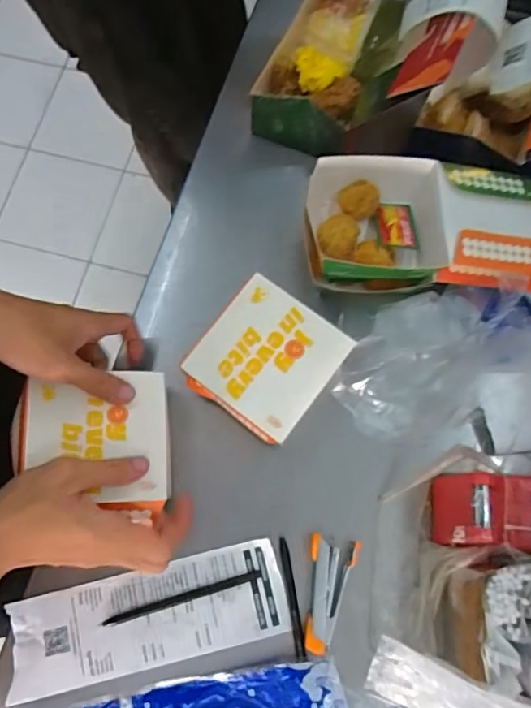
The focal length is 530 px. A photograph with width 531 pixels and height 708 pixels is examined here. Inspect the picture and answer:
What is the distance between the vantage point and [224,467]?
47.8cm

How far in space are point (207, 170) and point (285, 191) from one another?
0.085m

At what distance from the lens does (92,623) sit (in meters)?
0.436

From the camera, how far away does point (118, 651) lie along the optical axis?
1.412 ft

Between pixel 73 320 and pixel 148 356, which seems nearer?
pixel 73 320

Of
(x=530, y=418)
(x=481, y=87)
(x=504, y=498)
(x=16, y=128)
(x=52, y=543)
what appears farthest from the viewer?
(x=16, y=128)

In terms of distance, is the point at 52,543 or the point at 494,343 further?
the point at 494,343

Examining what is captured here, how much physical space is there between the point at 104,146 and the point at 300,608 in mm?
1543

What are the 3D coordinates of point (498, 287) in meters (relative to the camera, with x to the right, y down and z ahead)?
(0.207, -0.059, 0.476)

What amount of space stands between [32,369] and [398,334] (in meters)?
0.302

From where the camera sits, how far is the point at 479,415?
0.472 m

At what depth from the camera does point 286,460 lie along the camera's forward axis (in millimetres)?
470

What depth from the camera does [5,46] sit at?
72.05 inches

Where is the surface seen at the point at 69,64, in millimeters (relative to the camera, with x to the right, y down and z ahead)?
(-619, -911, 1731)

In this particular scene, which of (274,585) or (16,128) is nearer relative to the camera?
(274,585)

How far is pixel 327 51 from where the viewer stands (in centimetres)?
56.1

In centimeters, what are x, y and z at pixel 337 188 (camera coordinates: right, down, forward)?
(6.9, -15.7, 51.6)

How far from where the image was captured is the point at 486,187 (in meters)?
0.493

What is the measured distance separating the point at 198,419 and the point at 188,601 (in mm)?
158

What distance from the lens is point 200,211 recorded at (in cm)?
57.0

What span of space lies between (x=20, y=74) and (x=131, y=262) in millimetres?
866

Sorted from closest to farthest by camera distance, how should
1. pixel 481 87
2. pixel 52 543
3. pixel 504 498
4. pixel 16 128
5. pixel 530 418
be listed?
pixel 52 543, pixel 504 498, pixel 530 418, pixel 481 87, pixel 16 128

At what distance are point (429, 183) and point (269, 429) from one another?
0.911ft
